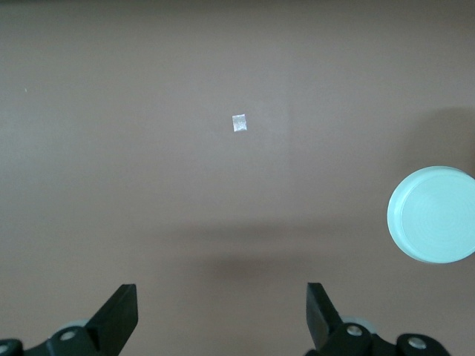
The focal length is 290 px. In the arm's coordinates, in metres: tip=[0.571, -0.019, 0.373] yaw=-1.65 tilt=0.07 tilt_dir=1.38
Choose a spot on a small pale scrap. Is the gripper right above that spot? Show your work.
Small pale scrap: pixel (240, 124)
Spot straight below the gripper: (248, 198)
Offset right in the picture ≈ -0.014 m
Offset up in the picture ≈ 0.136 m
Picture right, in the arm's axes = (cos(yaw), sin(yaw)) = (cos(-1.65), sin(-1.65)) = (-0.079, -0.997)
Picture up, in the arm's axes = (-sin(yaw), cos(yaw)) = (0.997, -0.079)
Move = offset right · picture right + offset up · picture up = -0.014 · (-0.079, -0.997) + 0.136 · (0.997, -0.079) = (0.137, 0.003) m
Goal = tip + move = (0.571, -0.019) + (0.137, 0.003) = (0.708, -0.016) m
Distance to move = √(0.137² + 0.003²) = 0.137 m
Lined up (within 0.02 m)? 0.137 ≥ 0.02, so no
